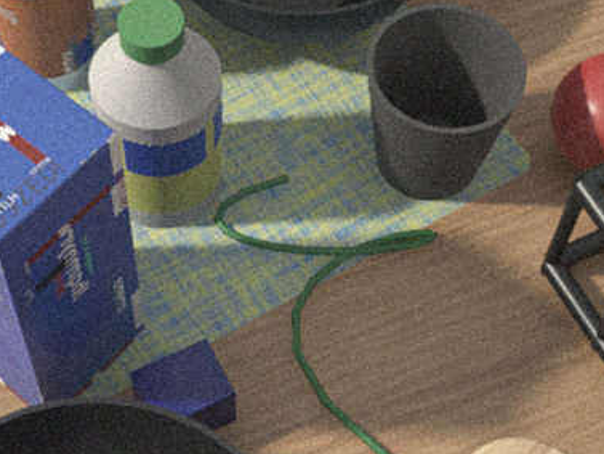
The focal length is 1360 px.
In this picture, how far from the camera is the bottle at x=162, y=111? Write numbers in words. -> sixty-two centimetres
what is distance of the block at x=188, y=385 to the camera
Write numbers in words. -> sixty-three centimetres
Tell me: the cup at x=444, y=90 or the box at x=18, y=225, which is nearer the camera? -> the box
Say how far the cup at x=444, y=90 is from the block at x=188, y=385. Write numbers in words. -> twenty-two centimetres
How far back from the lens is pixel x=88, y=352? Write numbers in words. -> sixty-three centimetres
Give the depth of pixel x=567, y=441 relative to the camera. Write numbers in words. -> sixty-six centimetres
